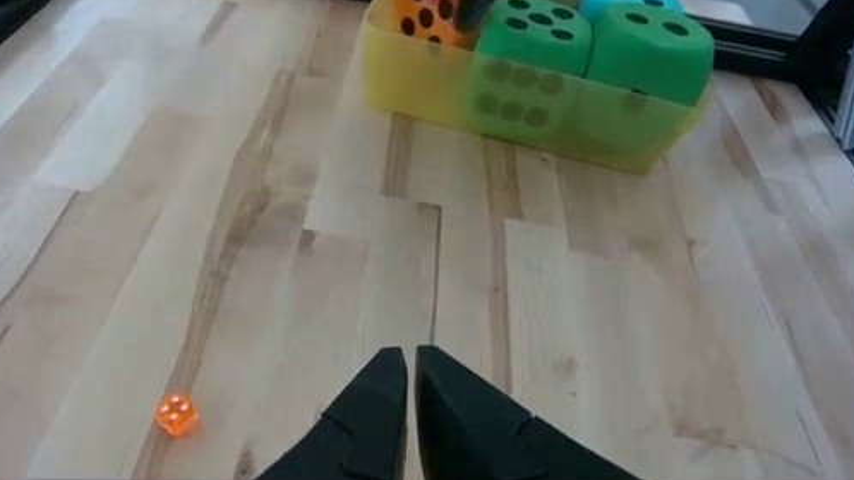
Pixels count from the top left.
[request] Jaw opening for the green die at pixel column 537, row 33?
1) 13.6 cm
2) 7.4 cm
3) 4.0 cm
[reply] 2
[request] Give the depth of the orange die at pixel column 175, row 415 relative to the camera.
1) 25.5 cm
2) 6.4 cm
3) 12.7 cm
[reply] 1
